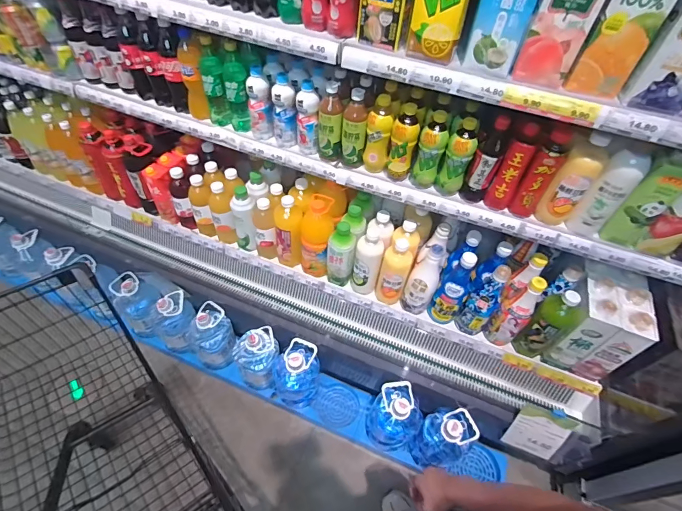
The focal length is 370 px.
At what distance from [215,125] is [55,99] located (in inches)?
29.83

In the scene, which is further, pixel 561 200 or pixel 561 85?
pixel 561 200

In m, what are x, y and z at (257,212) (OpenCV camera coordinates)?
(-0.272, -0.139, 1.199)

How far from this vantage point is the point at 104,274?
1.420 m

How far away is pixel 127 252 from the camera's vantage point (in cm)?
143.6

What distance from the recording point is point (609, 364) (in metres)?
0.999

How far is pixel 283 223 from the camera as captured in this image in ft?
3.811

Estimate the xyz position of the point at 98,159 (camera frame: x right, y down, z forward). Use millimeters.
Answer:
(-847, -334, 1284)

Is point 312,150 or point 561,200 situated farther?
point 312,150

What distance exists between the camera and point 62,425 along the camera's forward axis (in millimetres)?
907

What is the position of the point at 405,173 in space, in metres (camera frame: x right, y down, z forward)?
(0.172, -0.219, 0.984)

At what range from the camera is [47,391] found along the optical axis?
936 mm

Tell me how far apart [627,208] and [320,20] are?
791mm

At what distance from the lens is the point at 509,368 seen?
1123 mm

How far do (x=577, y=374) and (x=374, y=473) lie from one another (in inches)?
27.84

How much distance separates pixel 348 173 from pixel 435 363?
2.183 ft

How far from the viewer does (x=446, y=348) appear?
3.883 feet

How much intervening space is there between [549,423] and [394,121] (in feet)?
2.983

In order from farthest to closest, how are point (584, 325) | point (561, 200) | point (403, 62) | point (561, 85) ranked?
1. point (584, 325)
2. point (561, 200)
3. point (403, 62)
4. point (561, 85)

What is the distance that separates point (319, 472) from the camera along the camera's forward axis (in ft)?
4.074

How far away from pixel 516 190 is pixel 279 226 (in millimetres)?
688

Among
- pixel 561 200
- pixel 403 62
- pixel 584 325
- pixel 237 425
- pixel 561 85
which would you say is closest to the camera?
pixel 561 85

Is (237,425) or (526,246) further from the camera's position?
(237,425)
